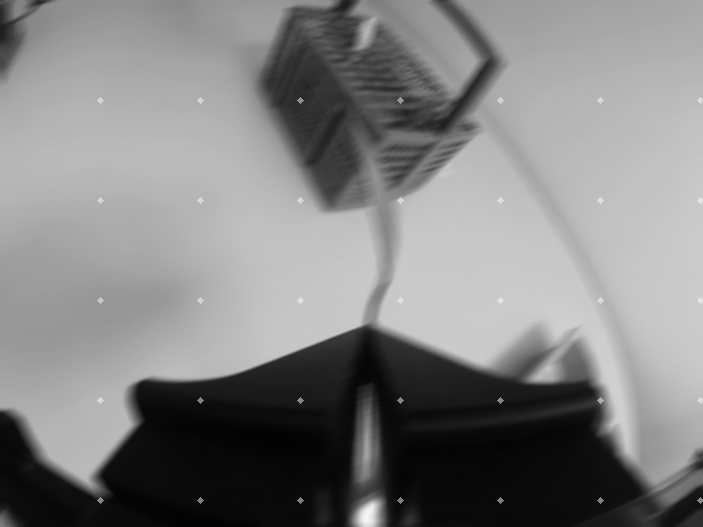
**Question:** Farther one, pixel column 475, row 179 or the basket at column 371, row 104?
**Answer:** pixel column 475, row 179

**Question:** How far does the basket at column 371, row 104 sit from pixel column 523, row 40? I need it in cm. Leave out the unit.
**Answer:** 54.8

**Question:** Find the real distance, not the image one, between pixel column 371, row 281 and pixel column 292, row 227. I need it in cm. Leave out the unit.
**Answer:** 9.2

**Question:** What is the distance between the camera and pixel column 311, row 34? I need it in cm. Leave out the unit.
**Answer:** 26.8

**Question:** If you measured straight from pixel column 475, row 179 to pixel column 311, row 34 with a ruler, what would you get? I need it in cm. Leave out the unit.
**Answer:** 34.7

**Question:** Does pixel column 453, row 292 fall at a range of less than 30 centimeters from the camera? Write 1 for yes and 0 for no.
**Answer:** 0

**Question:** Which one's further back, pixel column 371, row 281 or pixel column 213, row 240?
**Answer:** pixel column 371, row 281

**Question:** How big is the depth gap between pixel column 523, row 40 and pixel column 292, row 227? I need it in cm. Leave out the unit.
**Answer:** 20.2

